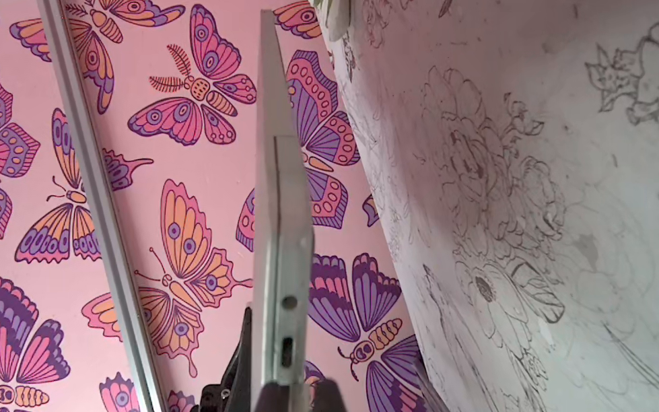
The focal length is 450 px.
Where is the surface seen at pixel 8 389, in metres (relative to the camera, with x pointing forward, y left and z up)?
(0.696, 0.493, -0.258)

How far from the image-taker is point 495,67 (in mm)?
187

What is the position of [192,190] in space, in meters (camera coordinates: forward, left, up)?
(0.697, 0.215, 0.025)

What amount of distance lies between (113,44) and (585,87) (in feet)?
2.354

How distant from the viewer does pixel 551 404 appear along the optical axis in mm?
252

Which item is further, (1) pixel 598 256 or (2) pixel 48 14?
(2) pixel 48 14

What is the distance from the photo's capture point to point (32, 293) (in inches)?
27.19

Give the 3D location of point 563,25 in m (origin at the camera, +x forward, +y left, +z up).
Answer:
(0.139, -0.071, 0.052)

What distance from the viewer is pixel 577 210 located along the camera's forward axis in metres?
0.168

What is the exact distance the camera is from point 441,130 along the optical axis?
27.4cm

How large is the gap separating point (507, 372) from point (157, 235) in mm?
546

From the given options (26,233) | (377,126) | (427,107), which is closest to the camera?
(427,107)

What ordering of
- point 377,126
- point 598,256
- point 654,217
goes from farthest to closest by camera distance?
point 377,126 → point 598,256 → point 654,217

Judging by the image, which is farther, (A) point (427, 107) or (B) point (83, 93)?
(B) point (83, 93)

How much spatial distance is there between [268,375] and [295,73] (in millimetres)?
649

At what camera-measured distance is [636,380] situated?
17.0 centimetres

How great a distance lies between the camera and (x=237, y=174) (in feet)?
2.297

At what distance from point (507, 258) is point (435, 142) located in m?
0.082

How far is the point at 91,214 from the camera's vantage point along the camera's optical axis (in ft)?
2.162

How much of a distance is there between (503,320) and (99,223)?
1.920 ft

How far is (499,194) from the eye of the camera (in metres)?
0.226

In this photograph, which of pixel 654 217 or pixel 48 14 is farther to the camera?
pixel 48 14

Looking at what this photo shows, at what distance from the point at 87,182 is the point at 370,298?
458mm
